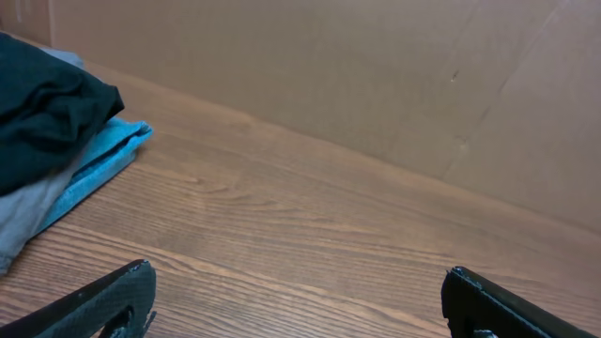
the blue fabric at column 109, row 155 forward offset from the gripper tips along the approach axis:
22 cm.
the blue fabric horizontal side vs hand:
Left.
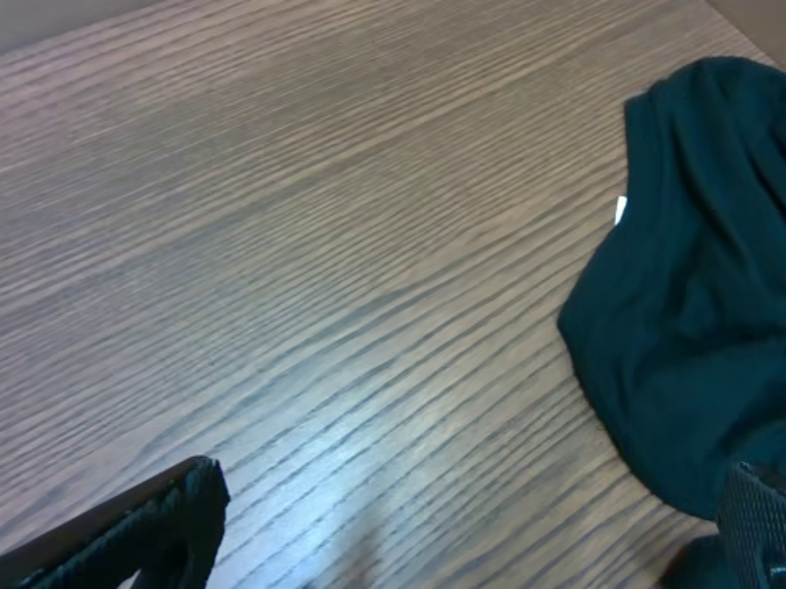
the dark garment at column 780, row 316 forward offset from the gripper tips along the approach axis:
17 cm.
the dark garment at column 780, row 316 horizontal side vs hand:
Right.
